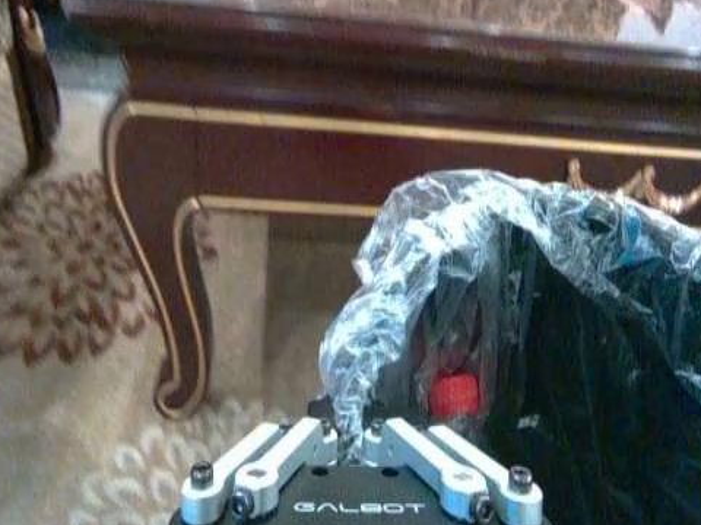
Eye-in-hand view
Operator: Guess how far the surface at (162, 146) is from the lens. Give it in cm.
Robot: 58.1 cm.
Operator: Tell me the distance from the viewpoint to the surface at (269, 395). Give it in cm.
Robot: 84.4 cm.
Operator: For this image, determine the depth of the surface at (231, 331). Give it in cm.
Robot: 93.7 cm.
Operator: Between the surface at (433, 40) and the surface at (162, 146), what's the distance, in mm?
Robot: 343 mm.
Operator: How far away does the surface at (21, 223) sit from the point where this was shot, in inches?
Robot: 42.0 in.
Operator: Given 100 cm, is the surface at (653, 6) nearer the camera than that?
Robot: Yes.
